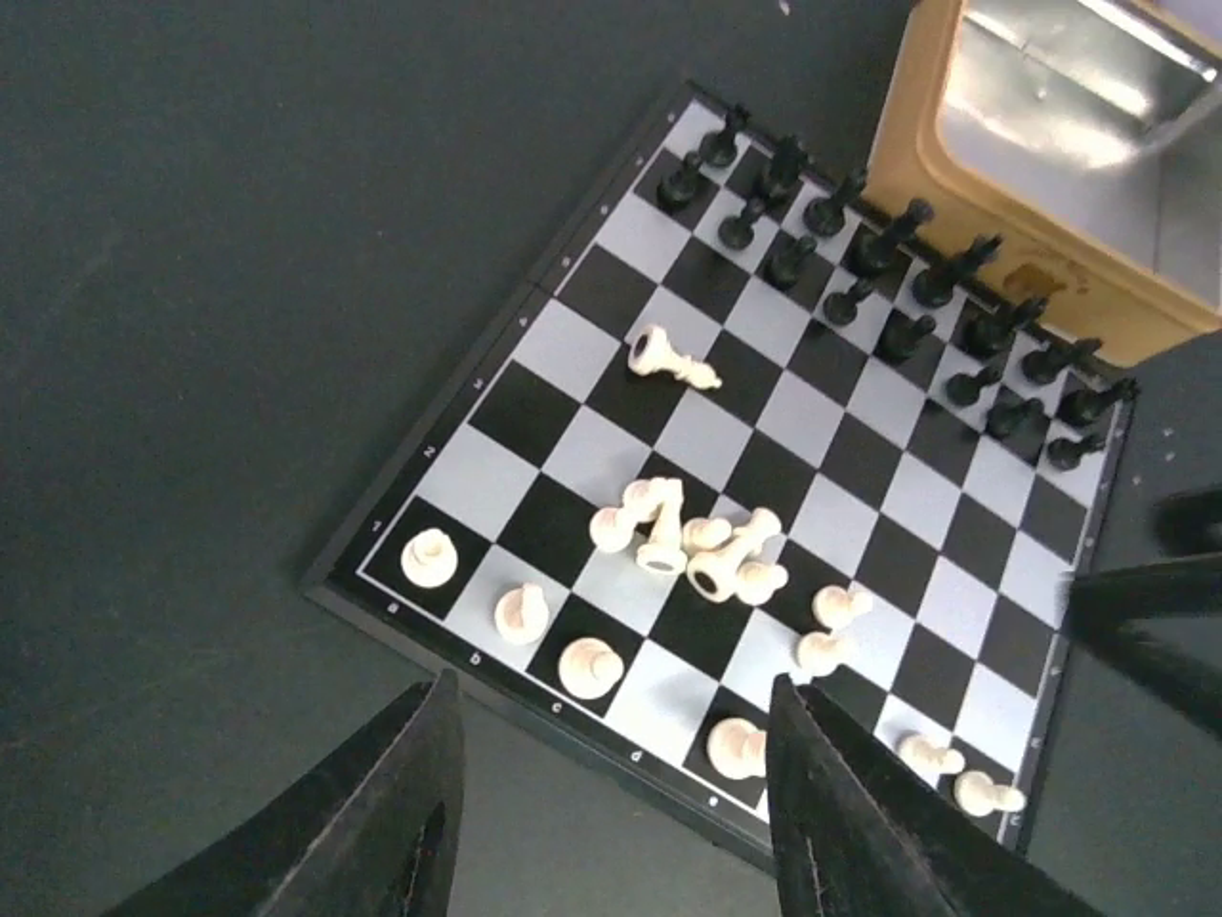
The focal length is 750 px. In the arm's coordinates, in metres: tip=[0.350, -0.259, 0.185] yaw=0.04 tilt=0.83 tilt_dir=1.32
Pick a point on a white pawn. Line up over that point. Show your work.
White pawn: at (430, 554)
Spot straight below the gripper: (471, 723)
Gap right in the image ~ -0.019 m
Gap up in the image ~ 0.052 m
Image right, in the arm's axes = (cos(yaw), sin(yaw)) = (cos(0.04), sin(0.04)) = (0.999, 0.040)
Image up, in the arm's axes = (-sin(yaw), cos(yaw)) = (-0.040, 0.999)
Move = gap right * image right + gap up * image up = -0.019 * (0.999, 0.040) + 0.052 * (-0.040, 0.999) = (-0.021, 0.051) m
New position = tip + move = (0.350, -0.259) + (-0.021, 0.051) = (0.329, -0.208) m
Distance to move = sqrt((-0.021)**2 + 0.051**2) = 0.055 m
Lined up to begin with (within 0.02 m)? 0.055 >= 0.02, so no
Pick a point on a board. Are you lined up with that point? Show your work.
Board: at (957, 524)
Spot straight below the gripper: (471, 723)
Gap right in the image ~ 0.196 m
Gap up in the image ~ 0.080 m
Image right, in the arm's axes = (cos(yaw), sin(yaw)) = (cos(0.04), sin(0.04)) = (0.999, 0.040)
Image up, in the arm's axes = (-sin(yaw), cos(yaw)) = (-0.040, 0.999)
Move = gap right * image right + gap up * image up = 0.196 * (0.999, 0.040) + 0.080 * (-0.040, 0.999) = (0.193, 0.088) m
New position = tip + move = (0.350, -0.259) + (0.193, 0.088) = (0.543, -0.171) m
Distance to move = sqrt(0.193**2 + 0.088**2) = 0.212 m
Lined up (within 0.02 m)? 0.212 >= 0.02, so no
